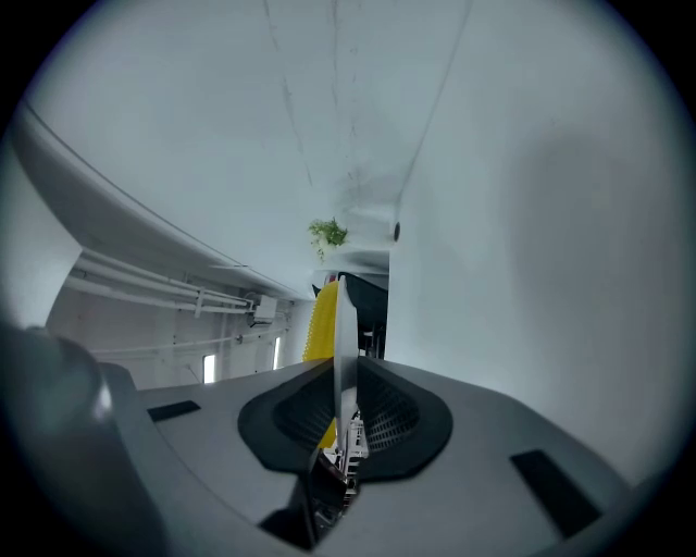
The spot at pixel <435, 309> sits 25.7 centimeters from the camera.
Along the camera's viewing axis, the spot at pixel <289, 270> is 172.6 centimeters out.
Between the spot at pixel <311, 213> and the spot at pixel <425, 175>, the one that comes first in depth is the spot at pixel <425, 175>.
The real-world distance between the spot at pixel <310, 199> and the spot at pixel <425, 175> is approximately 44.3 centimeters.
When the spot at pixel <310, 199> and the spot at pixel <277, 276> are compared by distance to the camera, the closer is the spot at pixel <310, 199>.
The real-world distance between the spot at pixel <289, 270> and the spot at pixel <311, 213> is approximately 116.0 centimeters.
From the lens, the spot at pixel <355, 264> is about 137.9 centimeters away.
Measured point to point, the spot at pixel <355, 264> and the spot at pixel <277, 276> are 131.2 centimeters apart.
